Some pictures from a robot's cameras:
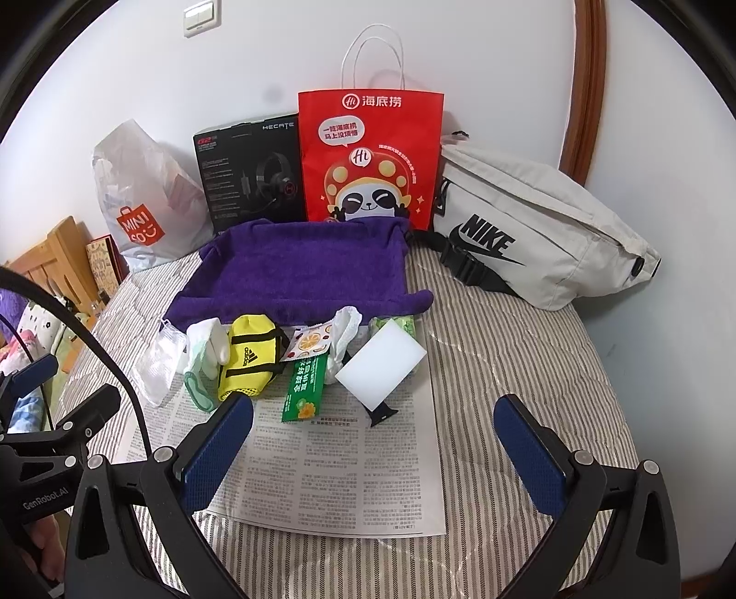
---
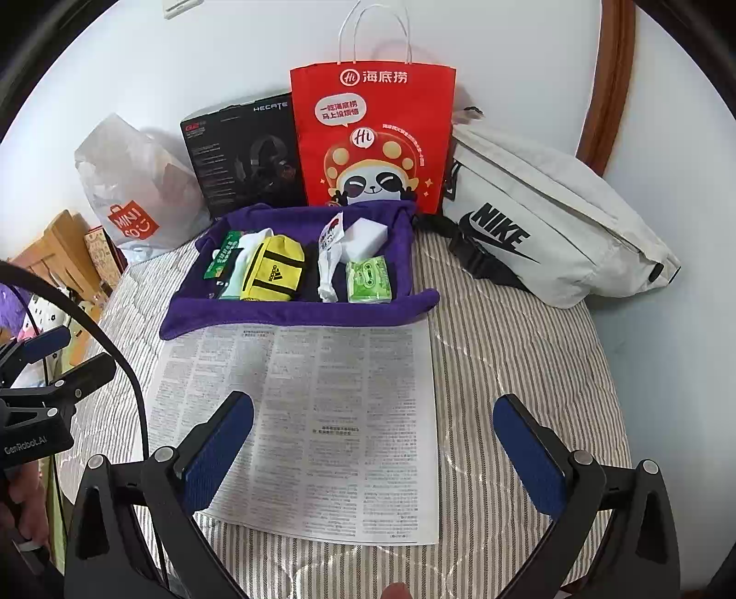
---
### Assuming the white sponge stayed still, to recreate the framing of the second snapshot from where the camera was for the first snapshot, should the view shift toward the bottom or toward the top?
toward the bottom

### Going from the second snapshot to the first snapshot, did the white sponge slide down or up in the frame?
down

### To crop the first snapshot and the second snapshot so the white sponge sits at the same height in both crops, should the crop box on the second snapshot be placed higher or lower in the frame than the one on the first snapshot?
higher

